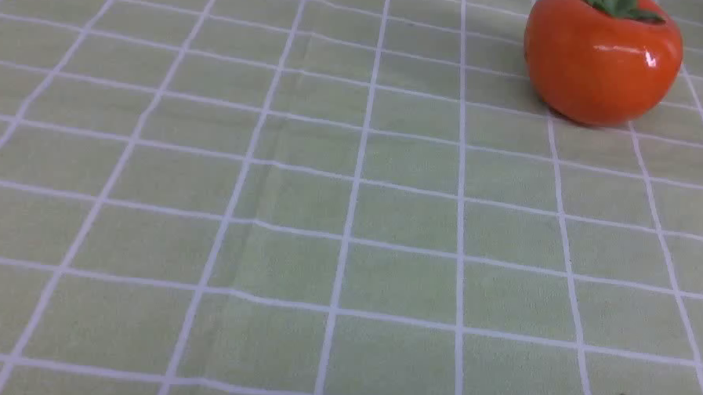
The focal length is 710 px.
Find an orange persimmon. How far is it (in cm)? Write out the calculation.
Position in the image: (602, 55)
Edges: (525, 57), (683, 57)
Size in the image = 683 - 525 = 158 px
Actual size ≈ 7.7 cm
Depth = focal length * actual size / size in the image = 710 * 7.7 / 158 = 34.6 cm
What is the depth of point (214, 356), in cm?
23.4
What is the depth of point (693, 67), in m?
0.482
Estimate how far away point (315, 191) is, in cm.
30.6
